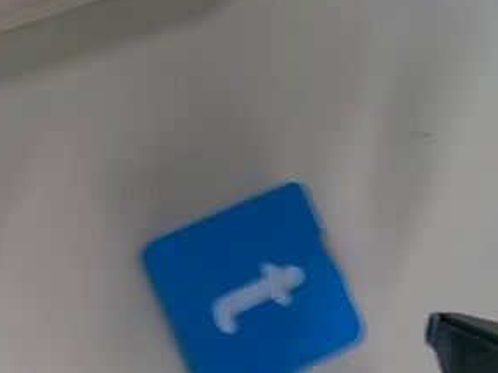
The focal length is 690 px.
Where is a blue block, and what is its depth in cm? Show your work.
Location: (249, 284)
Edges: (174, 331), (332, 261)
Apparent span = √((332 - 174)² + (331 - 261)²) = 173 px
Real span ≈ 3.3 cm
Distance = focal length × real span / apparent span = 690 × 3.3 / 173 = 13.2 cm
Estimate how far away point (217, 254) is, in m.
0.13
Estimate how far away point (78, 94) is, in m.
0.14
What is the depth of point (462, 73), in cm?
14.7
